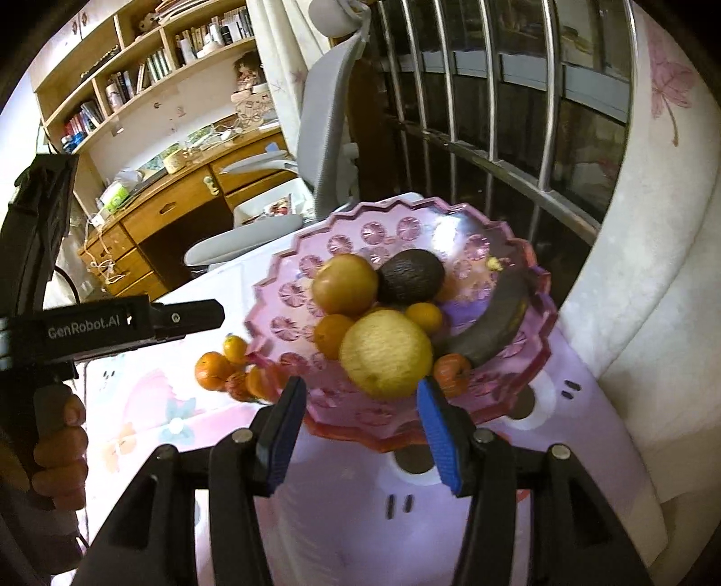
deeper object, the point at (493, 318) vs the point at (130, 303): the point at (493, 318)
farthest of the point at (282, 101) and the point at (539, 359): the point at (282, 101)
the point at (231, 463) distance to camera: 2.4 inches
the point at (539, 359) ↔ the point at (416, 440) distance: 4.0 inches
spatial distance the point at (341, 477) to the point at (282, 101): 38.3 inches
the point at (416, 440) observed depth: 6.0 inches
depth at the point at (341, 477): 8.0 inches
